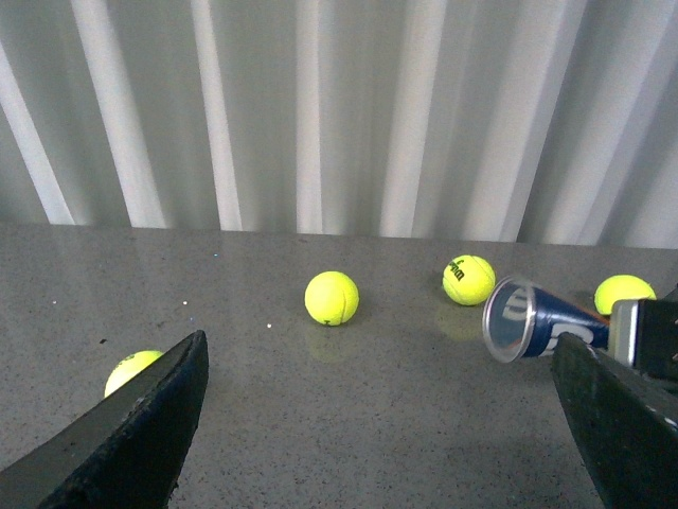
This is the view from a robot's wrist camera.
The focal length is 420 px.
Operator: i need the depth for pixel column 104, row 267
Robot: 628 millimeters
Operator: Point to the table, then give the depth in mm. Not visible? Then just say "can't see it".
Robot: column 319, row 446, 388 millimeters
